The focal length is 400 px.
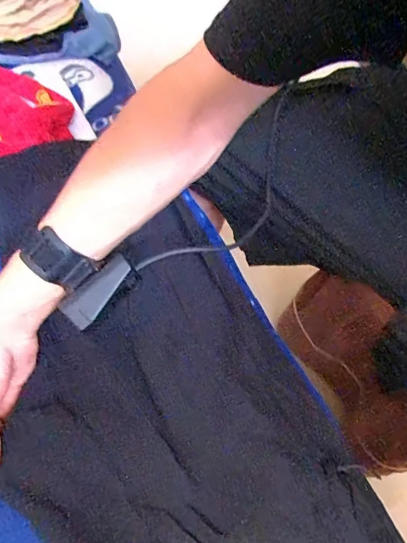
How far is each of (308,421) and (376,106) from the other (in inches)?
12.41

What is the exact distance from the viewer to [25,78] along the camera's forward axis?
57.0cm

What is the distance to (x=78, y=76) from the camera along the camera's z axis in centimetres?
64.3

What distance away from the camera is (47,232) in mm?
334

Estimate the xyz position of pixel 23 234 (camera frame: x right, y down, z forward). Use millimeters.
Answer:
(-216, -42, 502)

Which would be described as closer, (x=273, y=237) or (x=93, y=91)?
(x=273, y=237)

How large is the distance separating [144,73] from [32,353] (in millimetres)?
671

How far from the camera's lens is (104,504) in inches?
13.58

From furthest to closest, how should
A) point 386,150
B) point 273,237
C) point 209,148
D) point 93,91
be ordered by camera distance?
point 93,91, point 273,237, point 386,150, point 209,148

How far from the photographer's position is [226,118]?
324 millimetres

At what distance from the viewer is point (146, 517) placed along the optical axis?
1.126 feet

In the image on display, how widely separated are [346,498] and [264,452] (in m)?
0.087

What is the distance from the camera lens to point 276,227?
498 millimetres

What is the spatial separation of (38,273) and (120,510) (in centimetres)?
21.8

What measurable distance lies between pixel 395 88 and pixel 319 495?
0.378 m

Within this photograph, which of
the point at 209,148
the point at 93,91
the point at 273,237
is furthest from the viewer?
the point at 93,91

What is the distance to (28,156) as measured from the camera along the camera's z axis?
19.31 inches

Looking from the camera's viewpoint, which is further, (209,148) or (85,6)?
(85,6)

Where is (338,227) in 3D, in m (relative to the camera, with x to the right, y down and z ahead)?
(0.152, -0.047, 0.445)

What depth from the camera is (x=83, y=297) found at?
341mm

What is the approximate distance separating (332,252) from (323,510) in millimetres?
270

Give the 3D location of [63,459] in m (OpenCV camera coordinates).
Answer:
(-0.127, 0.173, 0.359)
